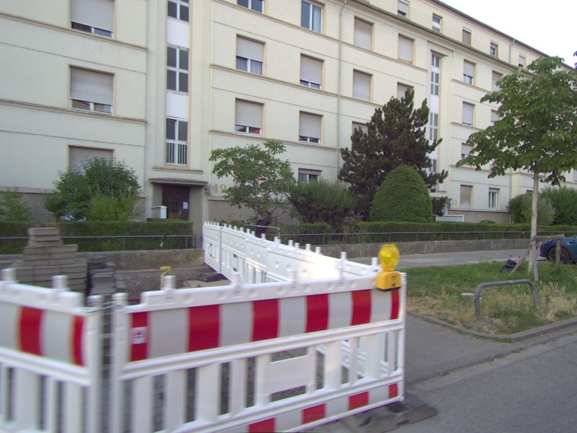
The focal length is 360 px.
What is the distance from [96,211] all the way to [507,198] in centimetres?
2973

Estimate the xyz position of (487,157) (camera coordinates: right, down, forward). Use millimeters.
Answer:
(4776, -1362, 8642)

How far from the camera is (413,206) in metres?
16.0

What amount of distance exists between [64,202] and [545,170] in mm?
13232

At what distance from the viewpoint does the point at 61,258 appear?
188 inches

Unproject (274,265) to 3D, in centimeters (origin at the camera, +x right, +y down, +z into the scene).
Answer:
(-18, 60, 453)

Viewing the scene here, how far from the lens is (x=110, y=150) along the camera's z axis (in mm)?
14601

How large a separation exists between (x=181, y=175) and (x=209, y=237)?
26.8 ft

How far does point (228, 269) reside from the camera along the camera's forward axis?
22.7ft

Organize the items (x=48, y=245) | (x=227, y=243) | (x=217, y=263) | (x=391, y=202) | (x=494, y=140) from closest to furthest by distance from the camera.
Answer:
(x=48, y=245), (x=227, y=243), (x=217, y=263), (x=494, y=140), (x=391, y=202)

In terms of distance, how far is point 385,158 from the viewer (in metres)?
17.5

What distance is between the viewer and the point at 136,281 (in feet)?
26.4

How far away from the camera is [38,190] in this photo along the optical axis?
43.3 feet

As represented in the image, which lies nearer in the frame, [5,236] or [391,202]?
[5,236]

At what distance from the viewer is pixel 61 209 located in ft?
36.7

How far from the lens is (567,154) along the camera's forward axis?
7.84 metres

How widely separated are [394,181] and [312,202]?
4.51 metres

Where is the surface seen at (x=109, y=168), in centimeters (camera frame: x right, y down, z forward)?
(-623, -160, 1217)

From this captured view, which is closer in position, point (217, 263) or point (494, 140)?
point (217, 263)

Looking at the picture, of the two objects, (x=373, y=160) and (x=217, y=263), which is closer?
(x=217, y=263)

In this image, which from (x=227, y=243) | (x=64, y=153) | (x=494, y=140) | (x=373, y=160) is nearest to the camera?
(x=227, y=243)

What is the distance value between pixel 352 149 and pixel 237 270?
16368 millimetres

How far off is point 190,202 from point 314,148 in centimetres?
754
